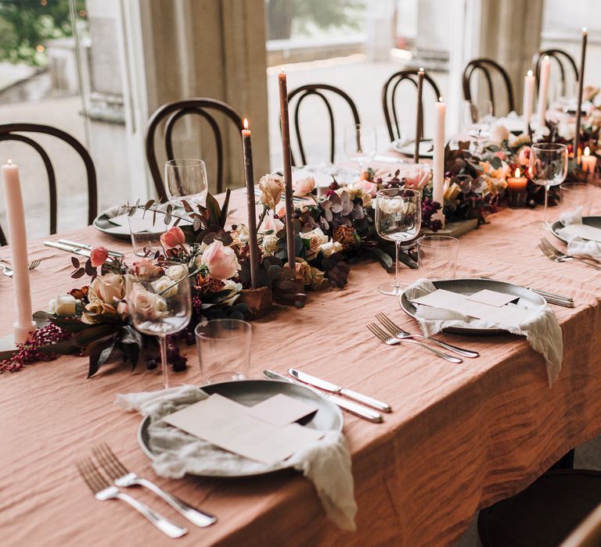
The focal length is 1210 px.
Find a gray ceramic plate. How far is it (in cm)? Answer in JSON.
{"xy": [258, 395], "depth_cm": 167.7}
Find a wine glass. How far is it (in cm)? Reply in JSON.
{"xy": [158, 304], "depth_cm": 164.8}
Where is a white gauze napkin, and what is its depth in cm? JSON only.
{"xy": [228, 462], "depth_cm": 150.9}
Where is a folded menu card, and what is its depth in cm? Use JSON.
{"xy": [242, 429], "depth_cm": 158.0}
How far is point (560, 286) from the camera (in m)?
2.136
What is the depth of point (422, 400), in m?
1.707
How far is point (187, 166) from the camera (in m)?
2.321
